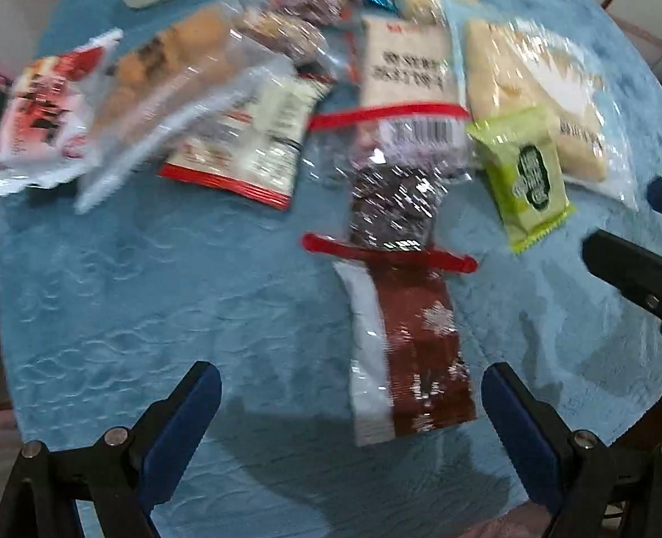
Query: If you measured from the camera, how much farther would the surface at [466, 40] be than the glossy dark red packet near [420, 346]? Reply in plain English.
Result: It's 2.5 centimetres deeper.
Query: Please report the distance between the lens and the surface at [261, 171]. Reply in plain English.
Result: I'd estimate 15.5 centimetres.
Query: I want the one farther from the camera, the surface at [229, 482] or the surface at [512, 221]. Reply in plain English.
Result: That would be the surface at [512, 221].
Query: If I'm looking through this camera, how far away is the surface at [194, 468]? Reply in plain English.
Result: The surface at [194, 468] sits about 13.6 centimetres away.
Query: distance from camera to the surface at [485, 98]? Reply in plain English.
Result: 15.1 centimetres or so.
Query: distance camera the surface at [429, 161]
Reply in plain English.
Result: It's roughly 15.2 centimetres from the lens.
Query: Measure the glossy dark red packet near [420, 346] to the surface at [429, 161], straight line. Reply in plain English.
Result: Just about 8.5 centimetres.
